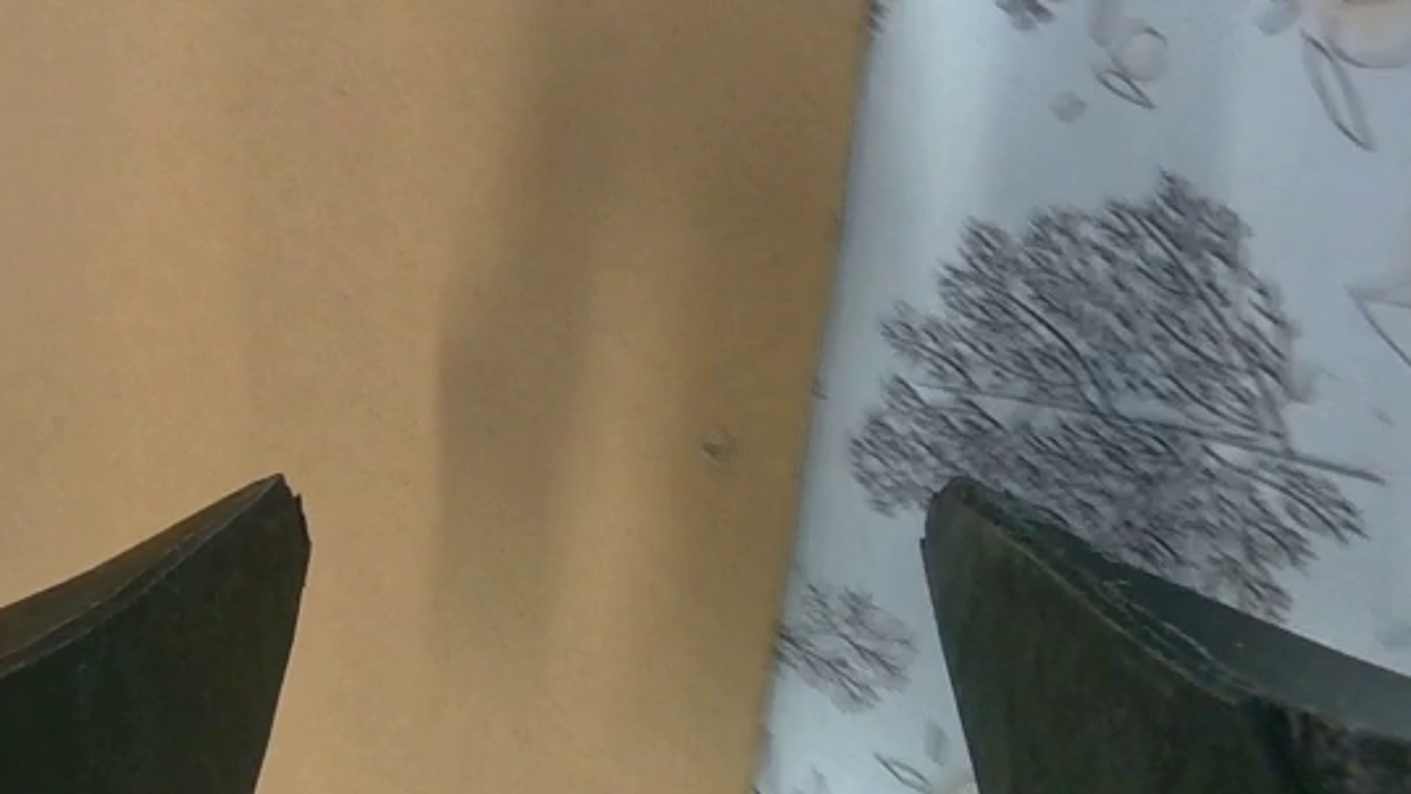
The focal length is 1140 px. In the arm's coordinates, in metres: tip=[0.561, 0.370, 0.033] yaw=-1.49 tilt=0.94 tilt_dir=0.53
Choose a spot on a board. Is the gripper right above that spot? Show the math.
Board: pixel (151, 116)
Going straight down, the gripper lands at: (683, 482)
Offset right in the picture ≈ -0.115 m
Offset up in the picture ≈ 0.063 m
Picture right, in the arm's axes = (cos(yaw), sin(yaw)) = (cos(-1.49), sin(-1.49)) = (0.081, -0.997)
Picture up, in the arm's axes = (-sin(yaw), cos(yaw)) = (0.997, 0.081)
Move = offset right × picture right + offset up × picture up = -0.115 × (0.081, -0.997) + 0.063 × (0.997, 0.081) = (0.053, 0.120) m
Target = tip + move = (0.561, 0.370) + (0.053, 0.120) = (0.614, 0.490) m
Length of the move = √(0.053² + 0.120²) = 0.131 m
Lined up (within 0.02 m)? 0.131 ≥ 0.02, so no
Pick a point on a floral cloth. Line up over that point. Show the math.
Floral cloth: pixel (1333, 116)
Going straight down, the gripper lands at: (683, 482)
Offset right in the picture ≈ 0.080 m
Offset up in the picture ≈ 0.047 m
Picture right, in the arm's axes = (cos(yaw), sin(yaw)) = (cos(-1.49), sin(-1.49)) = (0.081, -0.997)
Picture up, in the arm's axes = (-sin(yaw), cos(yaw)) = (0.997, 0.081)
Move = offset right × picture right + offset up × picture up = 0.080 × (0.081, -0.997) + 0.047 × (0.997, 0.081) = (0.053, -0.076) m
Target = tip + move = (0.561, 0.370) + (0.053, -0.076) = (0.614, 0.294) m
Length of the move = √(0.053² + (-0.076)²) = 0.093 m
Lined up already (within 0.02 m)? 0.093 ≥ 0.02, so no
